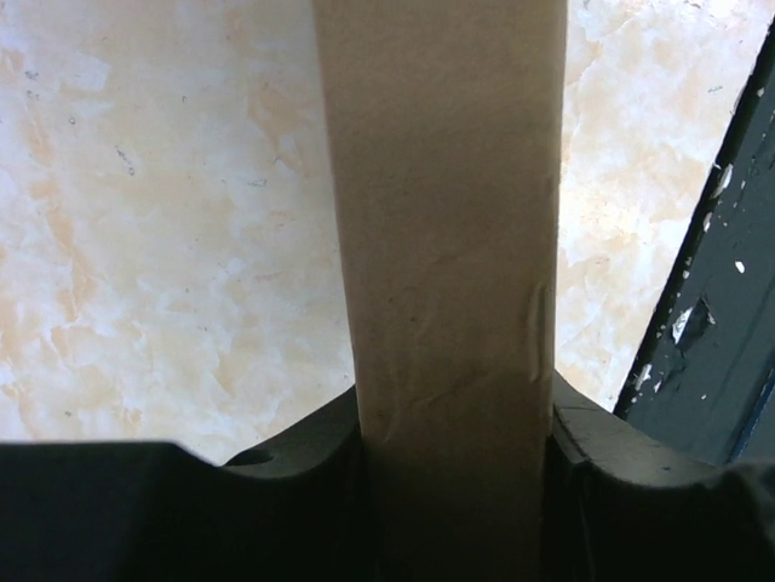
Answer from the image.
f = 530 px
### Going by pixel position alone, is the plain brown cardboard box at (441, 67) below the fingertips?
no

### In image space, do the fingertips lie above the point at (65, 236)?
no

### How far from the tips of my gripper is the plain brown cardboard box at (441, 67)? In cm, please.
9.4 centimeters

